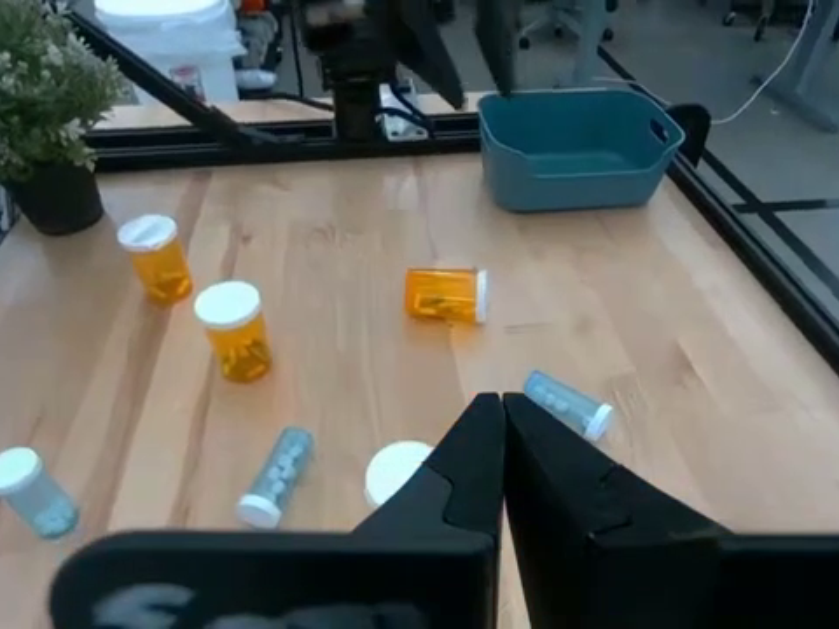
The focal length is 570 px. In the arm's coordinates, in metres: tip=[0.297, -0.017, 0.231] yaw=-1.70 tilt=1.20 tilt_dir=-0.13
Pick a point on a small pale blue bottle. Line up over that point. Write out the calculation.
Small pale blue bottle: at (18, 481)
Going straight down, the gripper lands: below the image
Gap right in the image ~ -0.238 m
Gap up in the image ~ 0.095 m
Image right, in the arm's axes = (cos(yaw), sin(yaw)) = (cos(-1.70), sin(-1.70)) = (-0.129, -0.992)
Image up, in the arm's axes = (-sin(yaw), cos(yaw)) = (0.992, -0.129)
Move = gap right * image right + gap up * image up = -0.238 * (-0.129, -0.992) + 0.095 * (0.992, -0.129) = (0.125, 0.224) m
Goal = tip + move = (0.297, -0.017) + (0.125, 0.224) = (0.422, 0.207) m
Distance to move = sqrt(0.125**2 + 0.224**2) = 0.257 m
Lined up before moving (within 0.02 m)? 0.257 >= 0.02, so no
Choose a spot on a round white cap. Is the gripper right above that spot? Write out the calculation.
Round white cap: at (402, 455)
Going straight down, the gripper lands: below the image
Gap right in the image ~ -0.033 m
Gap up in the image ~ 0.112 m
Image right, in the arm's axes = (cos(yaw), sin(yaw)) = (cos(-1.70), sin(-1.70)) = (-0.129, -0.992)
Image up, in the arm's axes = (-sin(yaw), cos(yaw)) = (0.992, -0.129)
Move = gap right * image right + gap up * image up = -0.033 * (-0.129, -0.992) + 0.112 * (0.992, -0.129) = (0.115, 0.018) m
Goal = tip + move = (0.297, -0.017) + (0.115, 0.018) = (0.412, 0.001) m
Distance to move = sqrt(0.115**2 + 0.018**2) = 0.116 m
Lined up (within 0.02 m)? 0.116 >= 0.02, so no
